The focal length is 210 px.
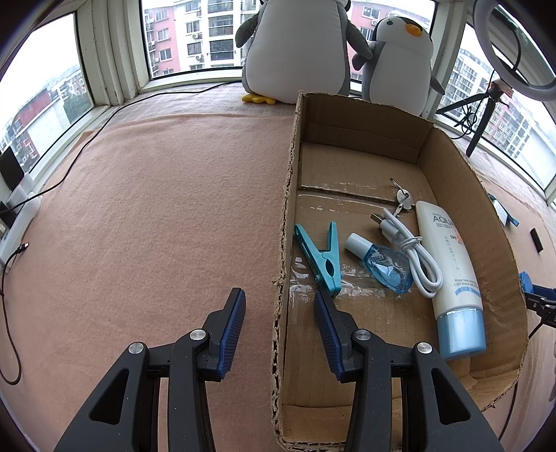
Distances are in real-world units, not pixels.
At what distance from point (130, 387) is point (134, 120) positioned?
0.394 meters

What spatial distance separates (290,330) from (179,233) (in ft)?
0.359

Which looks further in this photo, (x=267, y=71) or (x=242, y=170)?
(x=267, y=71)

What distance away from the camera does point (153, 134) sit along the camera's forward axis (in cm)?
23.8

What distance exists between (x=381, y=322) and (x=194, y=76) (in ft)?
1.793

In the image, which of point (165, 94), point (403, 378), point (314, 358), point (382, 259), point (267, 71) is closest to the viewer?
point (403, 378)

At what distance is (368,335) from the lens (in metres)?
0.076

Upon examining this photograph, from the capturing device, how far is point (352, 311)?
12.5 centimetres

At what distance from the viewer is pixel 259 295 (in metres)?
0.133

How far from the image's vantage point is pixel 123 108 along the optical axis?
0.318 m

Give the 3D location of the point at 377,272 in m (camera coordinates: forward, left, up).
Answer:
(0.128, -0.064, -0.023)

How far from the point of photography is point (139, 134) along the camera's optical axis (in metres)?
0.242

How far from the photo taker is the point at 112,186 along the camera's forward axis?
7.19 inches

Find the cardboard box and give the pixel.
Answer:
(469, 208)

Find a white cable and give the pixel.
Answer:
(413, 250)

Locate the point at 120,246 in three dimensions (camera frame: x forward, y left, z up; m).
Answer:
(0.145, 0.134, -0.008)

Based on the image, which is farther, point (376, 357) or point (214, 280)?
point (214, 280)

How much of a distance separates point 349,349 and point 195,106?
1.271ft

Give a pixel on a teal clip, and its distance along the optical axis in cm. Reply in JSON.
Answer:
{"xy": [321, 257], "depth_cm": 13.1}

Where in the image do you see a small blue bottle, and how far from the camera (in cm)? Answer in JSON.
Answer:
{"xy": [385, 266], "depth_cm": 12.9}

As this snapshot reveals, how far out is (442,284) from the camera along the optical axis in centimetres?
11.0

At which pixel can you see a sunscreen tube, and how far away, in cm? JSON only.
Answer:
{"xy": [451, 271], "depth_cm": 11.1}
